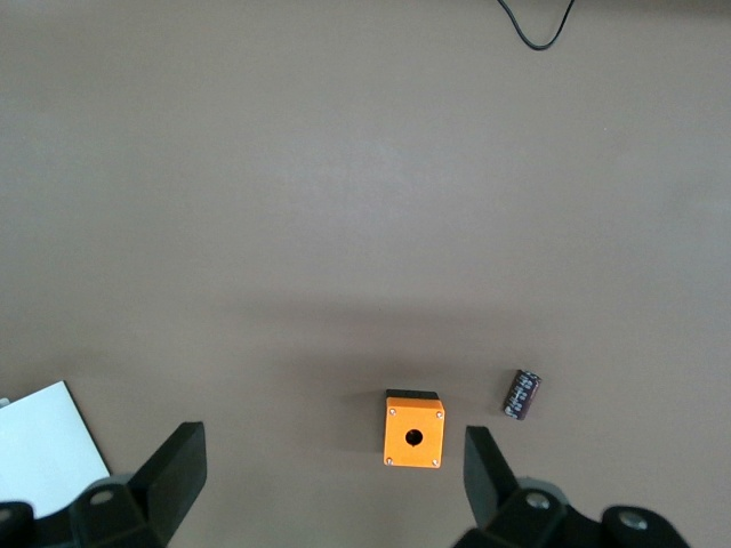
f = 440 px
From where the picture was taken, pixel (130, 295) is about 601 millimeters away.
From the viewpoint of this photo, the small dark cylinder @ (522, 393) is 589 millimeters away.
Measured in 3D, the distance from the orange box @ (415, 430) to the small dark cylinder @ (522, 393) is 153 millimeters.
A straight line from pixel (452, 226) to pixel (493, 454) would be 485 millimeters long.
